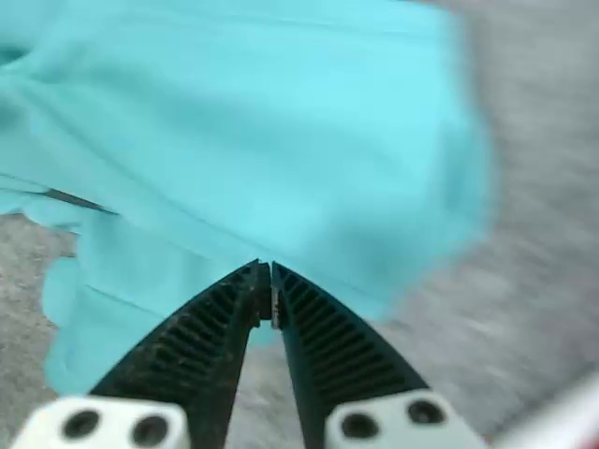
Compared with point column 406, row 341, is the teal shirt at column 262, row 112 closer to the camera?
yep
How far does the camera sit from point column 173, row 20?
about 5.9 inches
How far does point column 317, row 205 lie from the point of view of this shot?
about 6.7 inches
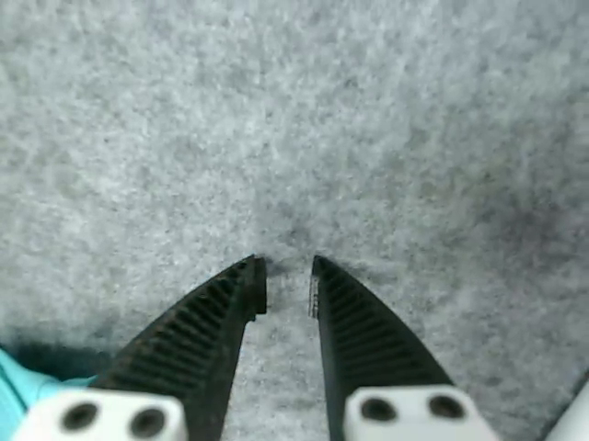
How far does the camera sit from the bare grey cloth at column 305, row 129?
about 4.0 inches
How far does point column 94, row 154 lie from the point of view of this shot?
about 4.3 inches
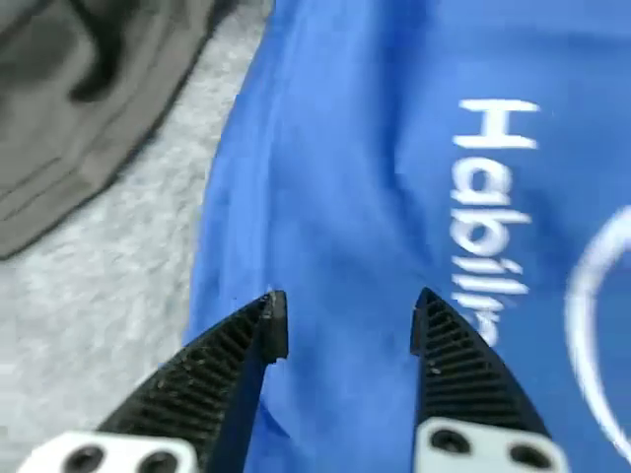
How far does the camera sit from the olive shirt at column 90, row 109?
about 6.1 inches
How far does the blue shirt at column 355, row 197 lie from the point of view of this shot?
about 5.8 inches
